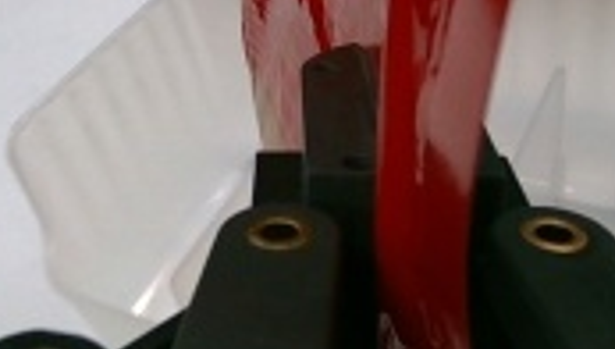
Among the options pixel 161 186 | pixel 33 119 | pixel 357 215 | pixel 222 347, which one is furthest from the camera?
pixel 161 186

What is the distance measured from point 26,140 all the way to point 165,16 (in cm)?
7.4

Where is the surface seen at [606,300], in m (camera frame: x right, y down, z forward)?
(0.025, 0.010, 0.067)

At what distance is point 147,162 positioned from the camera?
287 millimetres

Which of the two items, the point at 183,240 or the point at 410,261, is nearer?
the point at 410,261

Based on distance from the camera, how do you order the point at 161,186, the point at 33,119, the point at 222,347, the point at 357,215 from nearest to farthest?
the point at 222,347 < the point at 357,215 < the point at 33,119 < the point at 161,186

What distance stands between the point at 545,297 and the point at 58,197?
0.212m

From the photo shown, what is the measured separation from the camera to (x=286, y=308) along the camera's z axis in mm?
67

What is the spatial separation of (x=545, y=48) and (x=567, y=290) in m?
0.214

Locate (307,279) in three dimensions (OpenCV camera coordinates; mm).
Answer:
(0, 9, 71)

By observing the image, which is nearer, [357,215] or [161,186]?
[357,215]

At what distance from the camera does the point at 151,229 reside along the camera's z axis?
29.5 cm

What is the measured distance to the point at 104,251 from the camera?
274mm

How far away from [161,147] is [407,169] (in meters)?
0.233

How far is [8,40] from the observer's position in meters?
0.464

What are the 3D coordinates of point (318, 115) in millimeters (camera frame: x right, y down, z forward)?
(1, -8, 98)

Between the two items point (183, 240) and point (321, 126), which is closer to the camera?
point (321, 126)

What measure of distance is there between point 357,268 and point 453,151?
0.025 meters

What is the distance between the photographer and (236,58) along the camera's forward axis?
0.316 metres

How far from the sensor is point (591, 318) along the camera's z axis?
6.5 centimetres

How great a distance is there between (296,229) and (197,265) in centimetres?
23.3

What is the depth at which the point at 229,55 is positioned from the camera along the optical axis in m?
0.313

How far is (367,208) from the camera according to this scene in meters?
0.087
